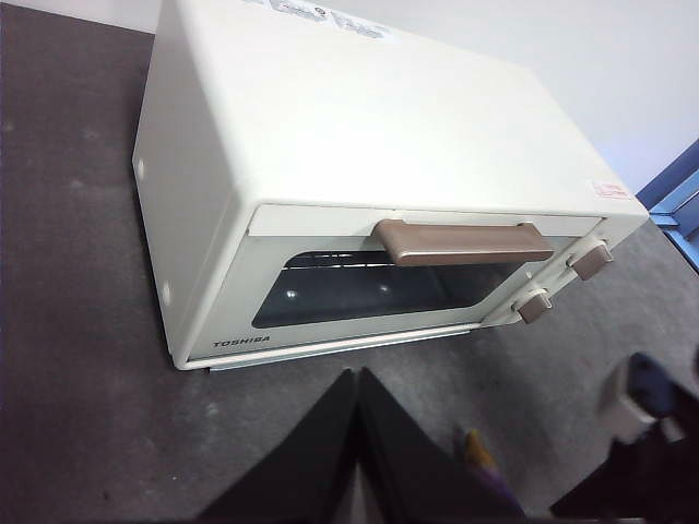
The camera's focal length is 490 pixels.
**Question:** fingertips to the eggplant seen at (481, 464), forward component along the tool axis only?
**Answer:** Something like 22 centimeters.

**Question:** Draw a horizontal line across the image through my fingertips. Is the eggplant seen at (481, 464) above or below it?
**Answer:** The eggplant seen at (481, 464) appears below the fingertips in the image.

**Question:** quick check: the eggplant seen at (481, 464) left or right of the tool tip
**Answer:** Confirmed: right.

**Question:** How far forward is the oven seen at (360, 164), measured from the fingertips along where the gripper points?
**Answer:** Around 17 centimeters to go.

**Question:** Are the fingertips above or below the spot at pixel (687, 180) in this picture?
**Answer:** The fingertips appear below the spot at pixel (687, 180) in the picture.

